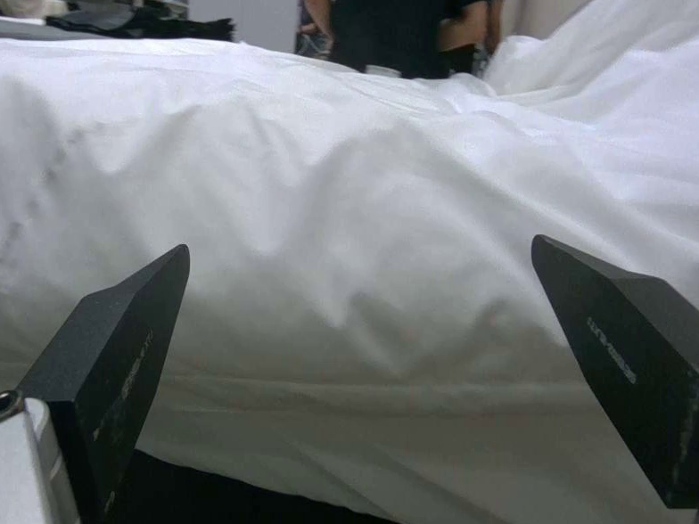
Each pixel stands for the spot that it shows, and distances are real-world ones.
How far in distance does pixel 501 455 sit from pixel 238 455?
0.181 metres

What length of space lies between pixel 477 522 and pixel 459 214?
0.170 m

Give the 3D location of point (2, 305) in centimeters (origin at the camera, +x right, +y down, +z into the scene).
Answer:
(-20.4, 1.9, 24.2)

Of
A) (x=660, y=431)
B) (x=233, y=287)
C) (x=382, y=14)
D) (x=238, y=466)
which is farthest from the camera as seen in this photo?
(x=382, y=14)

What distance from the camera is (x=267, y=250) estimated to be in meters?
0.228

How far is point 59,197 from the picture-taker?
0.794 ft

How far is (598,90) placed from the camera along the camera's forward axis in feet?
1.758

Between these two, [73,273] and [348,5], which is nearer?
[73,273]

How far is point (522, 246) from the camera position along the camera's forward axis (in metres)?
0.214

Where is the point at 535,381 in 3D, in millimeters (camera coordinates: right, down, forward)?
(93, 45, 224)

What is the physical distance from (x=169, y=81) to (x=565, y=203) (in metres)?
0.256

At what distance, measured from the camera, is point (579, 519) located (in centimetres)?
27.1

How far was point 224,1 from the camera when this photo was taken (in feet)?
8.525

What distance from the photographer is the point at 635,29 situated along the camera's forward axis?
1.808 feet

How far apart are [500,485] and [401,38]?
1.081 meters

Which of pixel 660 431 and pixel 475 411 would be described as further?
pixel 475 411

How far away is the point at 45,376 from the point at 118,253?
17.5 centimetres

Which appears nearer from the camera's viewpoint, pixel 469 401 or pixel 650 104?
pixel 469 401

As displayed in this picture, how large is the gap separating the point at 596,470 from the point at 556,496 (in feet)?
0.095

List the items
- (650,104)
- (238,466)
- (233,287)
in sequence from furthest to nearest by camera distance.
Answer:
(650,104) > (238,466) > (233,287)

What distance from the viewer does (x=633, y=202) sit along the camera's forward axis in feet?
0.740

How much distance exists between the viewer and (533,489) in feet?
0.896

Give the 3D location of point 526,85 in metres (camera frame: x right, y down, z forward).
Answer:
(0.331, -0.250, 0.829)
